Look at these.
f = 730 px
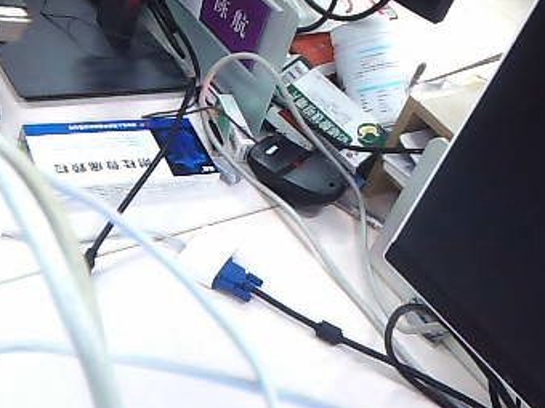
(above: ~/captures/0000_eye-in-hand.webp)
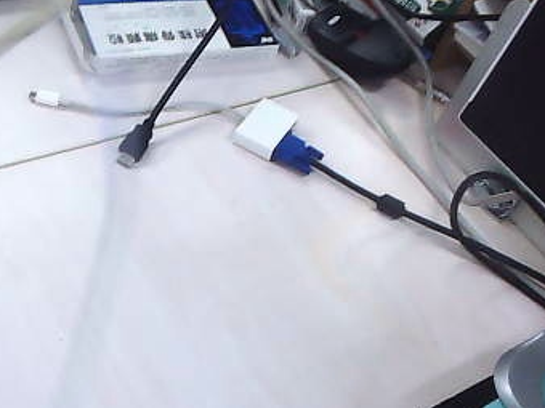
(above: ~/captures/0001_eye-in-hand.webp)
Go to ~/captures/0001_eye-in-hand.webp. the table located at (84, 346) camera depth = 490 mm.
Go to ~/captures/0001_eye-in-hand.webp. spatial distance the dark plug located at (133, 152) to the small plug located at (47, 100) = 96 mm.
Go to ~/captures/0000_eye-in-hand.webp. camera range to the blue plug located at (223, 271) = 661 mm.
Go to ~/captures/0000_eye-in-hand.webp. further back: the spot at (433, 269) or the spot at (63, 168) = The spot at (63, 168).
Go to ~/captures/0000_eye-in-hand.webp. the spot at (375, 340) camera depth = 676 mm.
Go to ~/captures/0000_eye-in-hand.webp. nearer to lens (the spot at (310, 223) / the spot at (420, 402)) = The spot at (420, 402).
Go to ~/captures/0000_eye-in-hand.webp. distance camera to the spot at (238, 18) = 811 mm.
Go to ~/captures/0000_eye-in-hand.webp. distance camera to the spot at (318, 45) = 876 mm.
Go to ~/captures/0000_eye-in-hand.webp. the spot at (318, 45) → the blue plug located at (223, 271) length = 345 mm.
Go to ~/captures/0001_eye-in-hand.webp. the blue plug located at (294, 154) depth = 647 mm.
